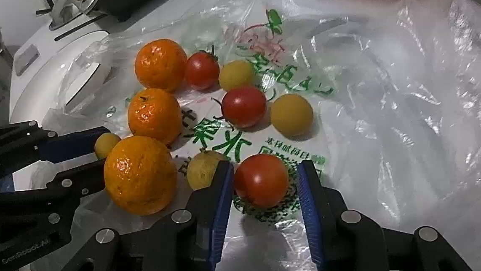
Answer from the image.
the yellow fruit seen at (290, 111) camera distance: 14.7 centimetres.
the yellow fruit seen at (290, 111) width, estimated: 2.5 centimetres.
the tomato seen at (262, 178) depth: 11.6 centimetres.
